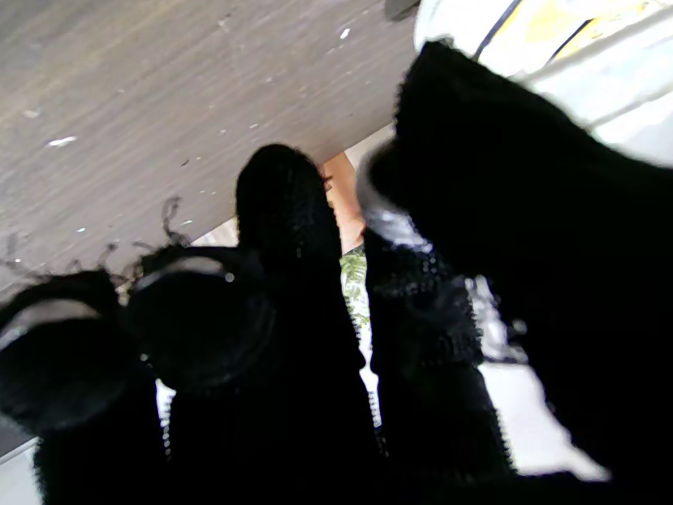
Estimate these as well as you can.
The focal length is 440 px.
So which is further, the surface at (282, 132) or the surface at (433, 2)?
Of the surface at (282, 132) and the surface at (433, 2), the one with the larger depth is the surface at (282, 132).

I'd like to know the distance between the surface at (259, 137) and the surface at (545, 422). I need it in m. A rough figure will do.
The surface at (259, 137) and the surface at (545, 422) sit about 0.48m from each other.

Given the surface at (553, 445) and the surface at (259, 137), return the one farther from the camera.
Comparing the surface at (259, 137) and the surface at (553, 445), the more distant object is the surface at (553, 445).

Compute the norm of the vector from the surface at (553, 445) to the surface at (433, 2). I need it in m. A rough figure will do.
distance from the surface at (553, 445) to the surface at (433, 2) is roughly 0.54m

